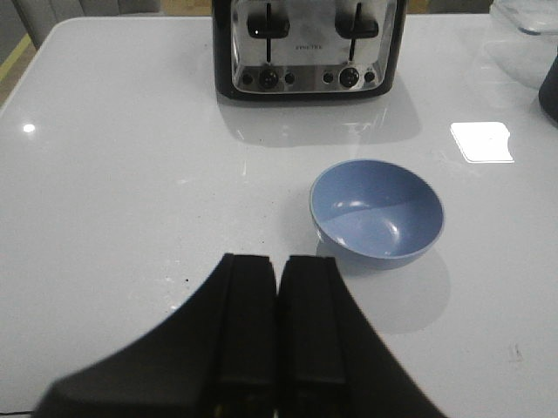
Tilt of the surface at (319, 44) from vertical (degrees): 2
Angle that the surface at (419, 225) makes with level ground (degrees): 62
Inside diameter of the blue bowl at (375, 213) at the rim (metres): 0.126
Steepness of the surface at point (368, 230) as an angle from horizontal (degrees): 5
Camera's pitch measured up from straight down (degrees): 41
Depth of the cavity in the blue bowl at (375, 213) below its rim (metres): 0.050
